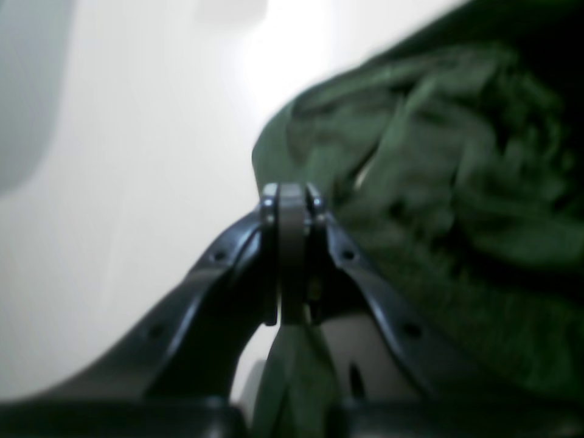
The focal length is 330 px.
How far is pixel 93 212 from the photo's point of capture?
8.91 inches

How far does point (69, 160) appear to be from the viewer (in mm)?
257

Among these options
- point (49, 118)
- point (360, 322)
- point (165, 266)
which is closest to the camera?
point (360, 322)

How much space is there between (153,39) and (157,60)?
0.157 ft

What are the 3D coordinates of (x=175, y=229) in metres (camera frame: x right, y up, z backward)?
(-0.077, -0.007, -0.217)

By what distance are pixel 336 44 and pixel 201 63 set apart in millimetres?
136

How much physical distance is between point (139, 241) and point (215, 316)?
16.2 centimetres

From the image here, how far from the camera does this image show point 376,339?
0.211 feet

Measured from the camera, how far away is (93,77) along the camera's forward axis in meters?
0.32

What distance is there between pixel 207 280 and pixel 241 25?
375mm

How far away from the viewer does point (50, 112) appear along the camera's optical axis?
29.4cm

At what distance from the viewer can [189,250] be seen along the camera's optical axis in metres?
0.21

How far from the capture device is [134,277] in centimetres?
19.8

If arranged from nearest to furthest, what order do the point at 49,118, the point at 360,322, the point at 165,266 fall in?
the point at 360,322, the point at 165,266, the point at 49,118

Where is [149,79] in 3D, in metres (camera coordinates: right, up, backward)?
(-0.136, 0.133, -0.314)

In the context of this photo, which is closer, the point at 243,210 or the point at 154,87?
the point at 243,210

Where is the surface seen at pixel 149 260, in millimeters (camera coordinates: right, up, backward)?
(-89, -26, -205)

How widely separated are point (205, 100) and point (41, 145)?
5.47 inches

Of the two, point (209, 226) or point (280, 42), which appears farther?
point (280, 42)

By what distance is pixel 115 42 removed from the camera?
363 mm

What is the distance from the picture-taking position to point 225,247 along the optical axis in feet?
0.29

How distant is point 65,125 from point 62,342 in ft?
0.64

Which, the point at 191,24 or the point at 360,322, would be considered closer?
the point at 360,322
